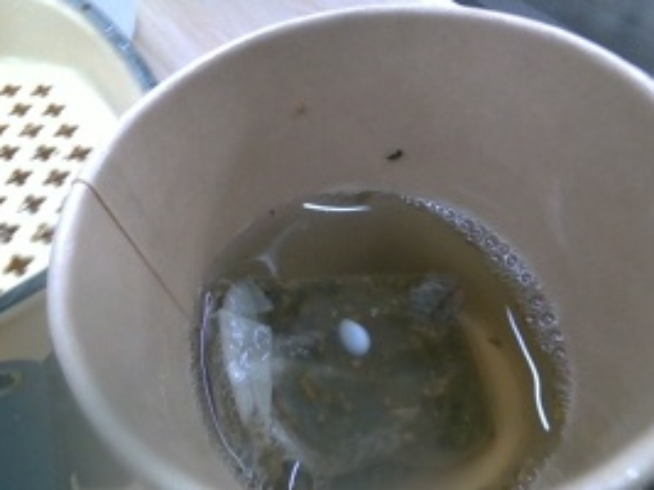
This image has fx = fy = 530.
How far does the surface at (133, 89) lie from the point of view of this shot (cm)?
14.9

What's the depth of the surface at (47, 214) in this frame (cm)?
14.7

In the actual world, the surface at (133, 89) is how far from the surface at (613, 13) (cm)?
199.4

Which has more distance from the camera: the surface at (1, 143) or the surface at (246, 6)?
surface at (246, 6)

Could you tell me how far apart the surface at (603, 6) and the surface at (246, 6) really are (cm)?
176.9

please estimate depth for the surface at (37, 221)
(in cm)
14.5

How much distance separates the camera from the surface at (603, 6) (cm)?
175.5

Compute the norm of the vector from the surface at (1, 143) to the surface at (37, 221). (in cm)
3.9

